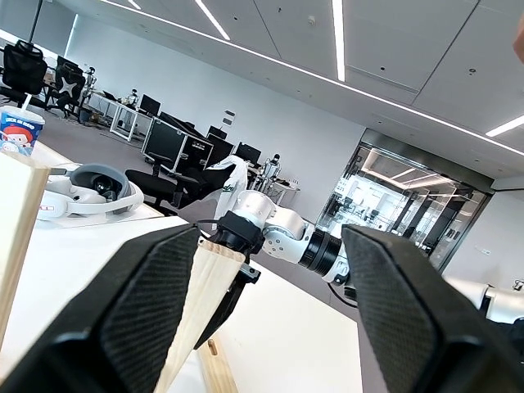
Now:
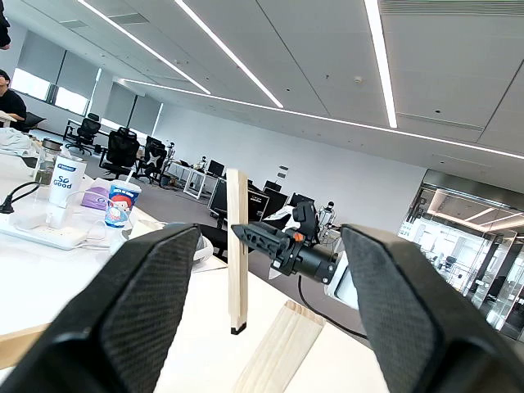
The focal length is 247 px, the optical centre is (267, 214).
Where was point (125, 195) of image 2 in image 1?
[23, 126]
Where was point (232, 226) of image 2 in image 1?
moved
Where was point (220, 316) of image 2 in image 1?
hidden
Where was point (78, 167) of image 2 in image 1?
out of view
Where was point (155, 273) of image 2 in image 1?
on the gripper
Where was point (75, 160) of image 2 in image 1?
out of view
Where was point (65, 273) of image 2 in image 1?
out of view
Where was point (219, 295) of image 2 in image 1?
hidden
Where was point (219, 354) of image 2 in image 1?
hidden
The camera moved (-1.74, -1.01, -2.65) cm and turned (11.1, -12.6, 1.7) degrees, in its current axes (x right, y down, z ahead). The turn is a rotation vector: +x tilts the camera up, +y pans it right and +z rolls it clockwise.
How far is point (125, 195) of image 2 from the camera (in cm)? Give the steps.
Same point in image 1: (23, 126)
Lens distortion: small
With the camera's turn undone = (23, 126) rotated by (-11.1, 12.6, -1.7) degrees = (118, 192)
Shift in x = 118 − 125 = -7 px, too small to triangulate
Depth ≈ 84.5 cm
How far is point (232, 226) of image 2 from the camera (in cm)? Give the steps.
Same point in image 1: it moved, so can't triangulate
Depth ≈ 34.6 cm
